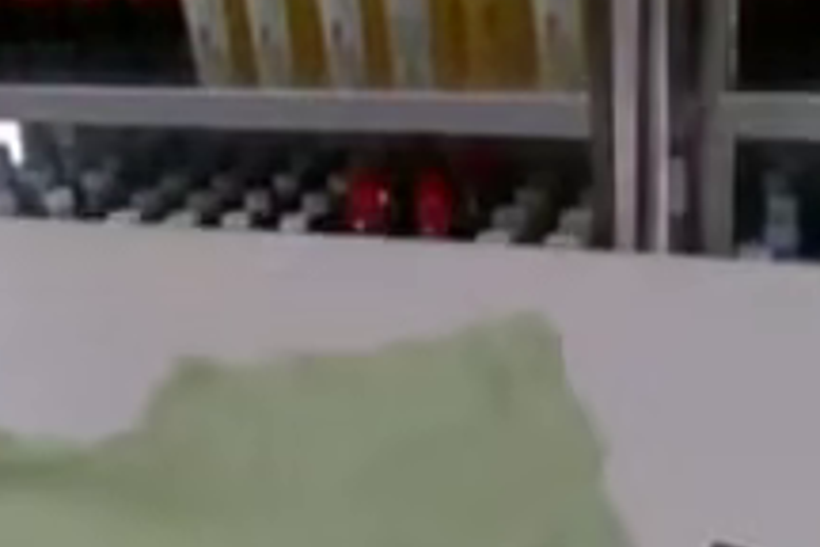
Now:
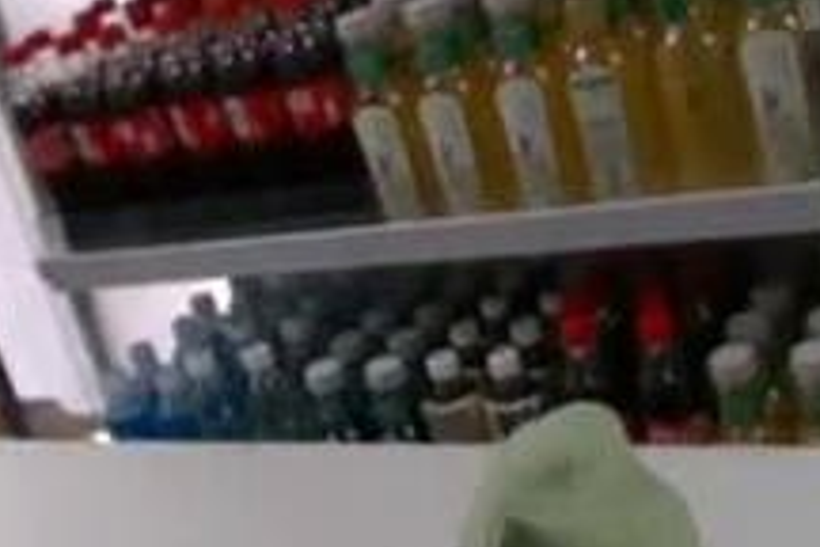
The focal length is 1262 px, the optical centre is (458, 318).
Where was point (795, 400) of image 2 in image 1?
hidden
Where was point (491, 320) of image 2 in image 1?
[283, 191]
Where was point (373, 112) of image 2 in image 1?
out of view
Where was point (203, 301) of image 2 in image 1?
out of view
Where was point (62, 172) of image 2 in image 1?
out of view
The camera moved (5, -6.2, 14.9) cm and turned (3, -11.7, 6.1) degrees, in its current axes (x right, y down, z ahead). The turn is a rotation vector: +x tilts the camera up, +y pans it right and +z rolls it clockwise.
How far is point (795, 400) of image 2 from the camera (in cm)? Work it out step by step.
Same point in image 1: hidden, so can't triangulate
Depth by eye ~ 106.9 cm
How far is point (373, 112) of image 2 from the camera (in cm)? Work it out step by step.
Same point in image 1: out of view, so can't triangulate
Depth by eye ~ 113.1 cm
